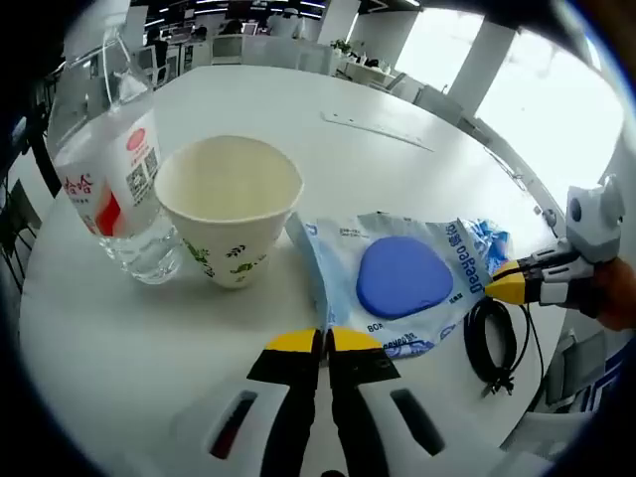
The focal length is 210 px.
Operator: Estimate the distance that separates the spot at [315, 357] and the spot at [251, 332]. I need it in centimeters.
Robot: 5.5 cm
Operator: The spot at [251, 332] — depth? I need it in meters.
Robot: 0.120 m
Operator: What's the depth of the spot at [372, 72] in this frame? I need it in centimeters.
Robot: 263.8 cm
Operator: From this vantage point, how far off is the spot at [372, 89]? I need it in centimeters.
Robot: 77.3 cm
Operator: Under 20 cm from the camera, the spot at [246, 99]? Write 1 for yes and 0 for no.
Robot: 0
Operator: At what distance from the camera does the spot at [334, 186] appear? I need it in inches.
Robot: 9.1 in
